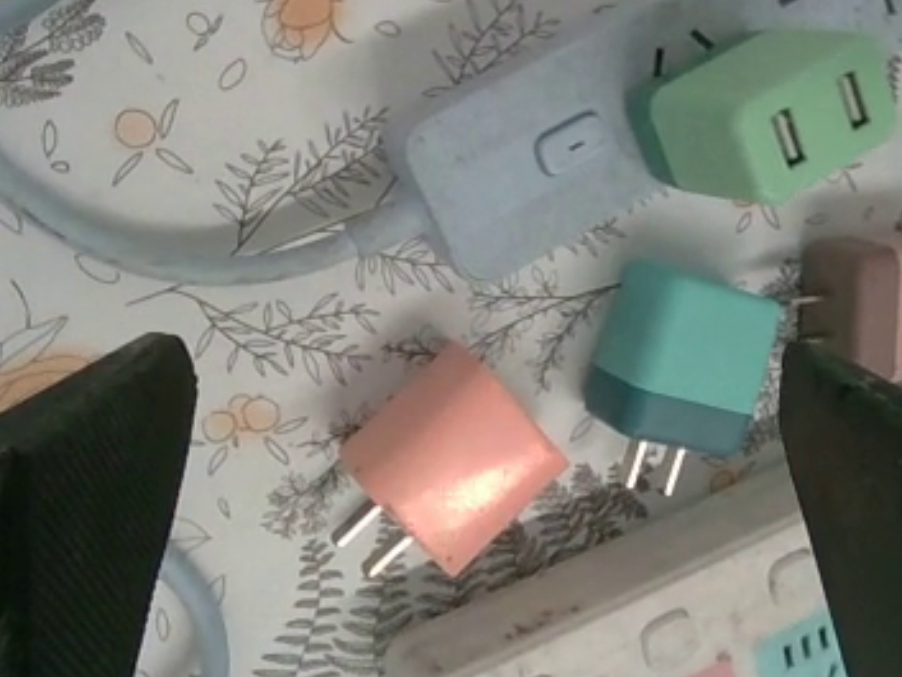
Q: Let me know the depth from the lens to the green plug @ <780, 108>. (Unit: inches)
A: 8.1 in.
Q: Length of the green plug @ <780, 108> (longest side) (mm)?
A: 56 mm.
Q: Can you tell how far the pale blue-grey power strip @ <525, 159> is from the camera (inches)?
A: 9.4 in.
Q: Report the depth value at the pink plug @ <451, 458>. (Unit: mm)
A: 244 mm.
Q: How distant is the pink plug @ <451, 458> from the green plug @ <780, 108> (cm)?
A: 11.3 cm.
